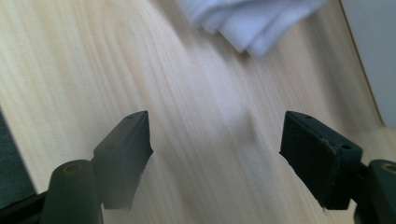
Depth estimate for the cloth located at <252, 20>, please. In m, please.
0.101 m

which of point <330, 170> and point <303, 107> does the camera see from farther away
point <303, 107>

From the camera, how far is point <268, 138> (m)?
0.126 m

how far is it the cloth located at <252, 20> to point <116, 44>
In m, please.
0.075 m

